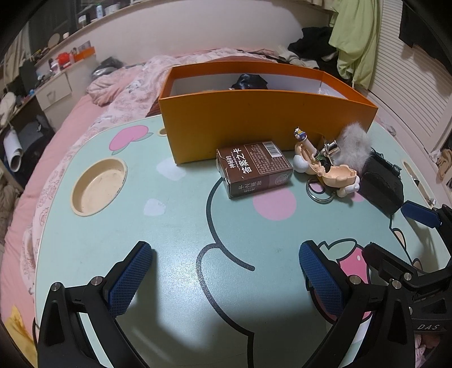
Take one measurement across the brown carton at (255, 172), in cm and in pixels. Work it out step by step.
Actual size: about 4.2 cm
Edge pixels: (249, 143), (260, 191)
Size in the image = sqrt((260 - 249)^2 + (191 - 143)^2) = 49 px
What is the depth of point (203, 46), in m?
0.920
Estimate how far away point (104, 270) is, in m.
0.098
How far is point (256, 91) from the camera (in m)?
0.110
